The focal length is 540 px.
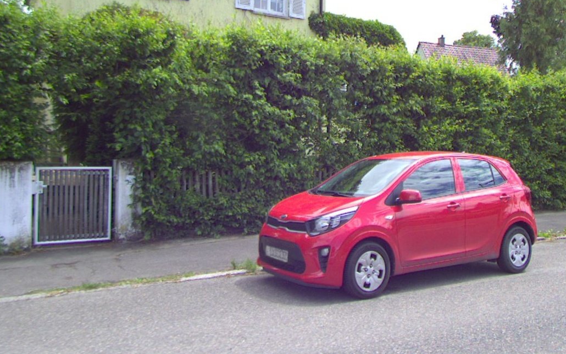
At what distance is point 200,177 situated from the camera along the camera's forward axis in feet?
29.6

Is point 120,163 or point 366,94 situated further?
point 366,94

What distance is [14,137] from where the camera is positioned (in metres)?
7.48

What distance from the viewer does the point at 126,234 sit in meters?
8.46

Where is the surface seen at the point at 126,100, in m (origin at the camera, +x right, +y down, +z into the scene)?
(-2.42, -1.15, 8.46)

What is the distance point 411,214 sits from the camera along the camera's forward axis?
19.4ft

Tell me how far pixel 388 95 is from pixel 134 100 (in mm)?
4655

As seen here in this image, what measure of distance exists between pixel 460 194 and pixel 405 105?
174 inches

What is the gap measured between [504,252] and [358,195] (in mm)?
2329

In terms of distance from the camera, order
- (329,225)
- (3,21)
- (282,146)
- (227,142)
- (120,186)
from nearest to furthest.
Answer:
(329,225), (3,21), (120,186), (227,142), (282,146)

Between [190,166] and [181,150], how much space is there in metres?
0.58

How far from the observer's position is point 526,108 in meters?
12.2

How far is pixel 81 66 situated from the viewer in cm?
780

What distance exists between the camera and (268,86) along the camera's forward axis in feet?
30.3

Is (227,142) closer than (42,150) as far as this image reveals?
No

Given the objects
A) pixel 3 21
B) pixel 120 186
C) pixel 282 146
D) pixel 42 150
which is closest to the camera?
pixel 3 21

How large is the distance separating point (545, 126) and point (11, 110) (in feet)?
36.8

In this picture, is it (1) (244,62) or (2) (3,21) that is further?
(1) (244,62)

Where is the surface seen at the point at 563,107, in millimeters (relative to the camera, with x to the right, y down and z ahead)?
(7009, -1660, 13141)

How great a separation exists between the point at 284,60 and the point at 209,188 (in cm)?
254

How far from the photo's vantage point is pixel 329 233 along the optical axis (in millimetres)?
5416

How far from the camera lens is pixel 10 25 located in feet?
24.9

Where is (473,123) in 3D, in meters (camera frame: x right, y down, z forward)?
(4.46, -1.19, 12.40)
